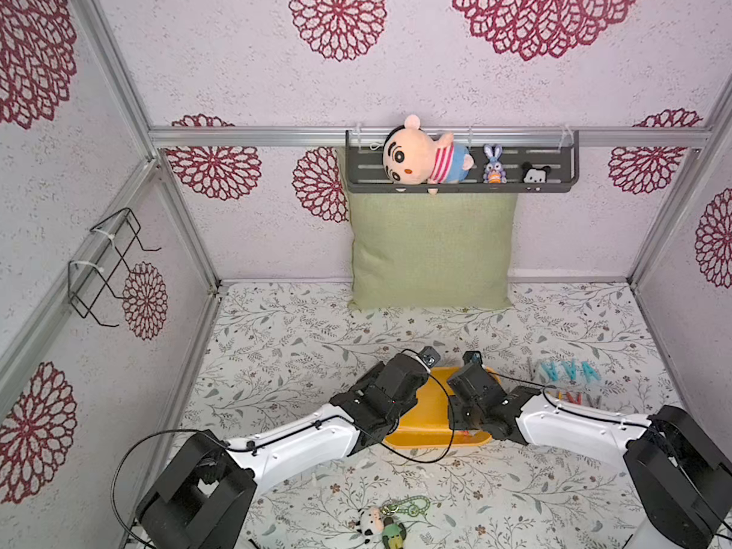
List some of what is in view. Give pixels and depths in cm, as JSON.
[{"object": "green square pillow", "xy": [414, 250], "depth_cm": 103.1}, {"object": "green toy keychain with chain", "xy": [394, 533], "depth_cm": 80.8}, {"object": "cow plush keychain", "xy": [369, 524], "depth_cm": 81.5}]
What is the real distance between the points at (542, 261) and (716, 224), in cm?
40.8
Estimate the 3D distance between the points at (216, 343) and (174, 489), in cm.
70.6
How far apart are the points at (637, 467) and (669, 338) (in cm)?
81.2
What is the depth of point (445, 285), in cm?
108.9
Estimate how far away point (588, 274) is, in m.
1.283
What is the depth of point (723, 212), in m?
0.958
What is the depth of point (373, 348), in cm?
110.4
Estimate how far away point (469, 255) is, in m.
1.036
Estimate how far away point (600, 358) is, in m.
1.080
